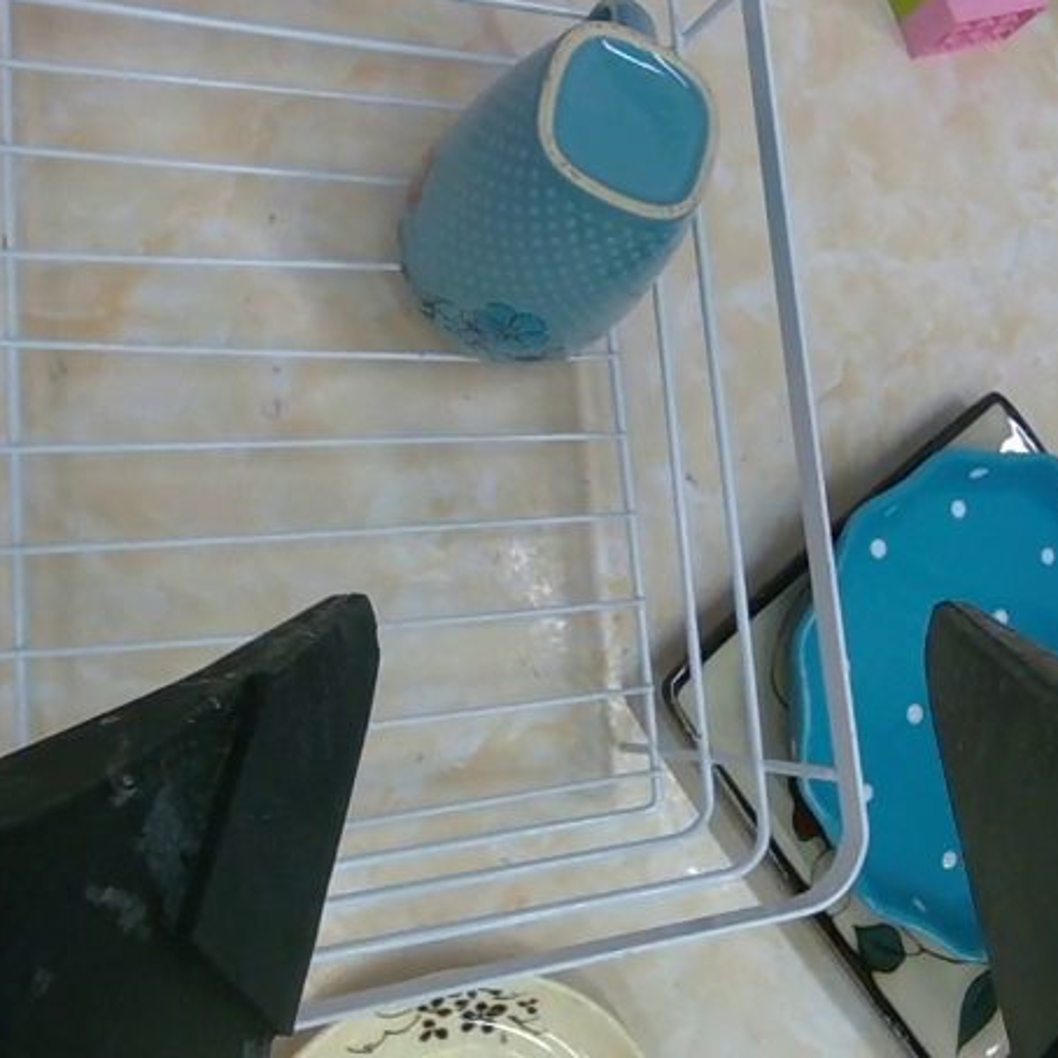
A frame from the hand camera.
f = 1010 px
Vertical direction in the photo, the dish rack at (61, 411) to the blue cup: up.
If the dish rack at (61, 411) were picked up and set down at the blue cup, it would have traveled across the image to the right.
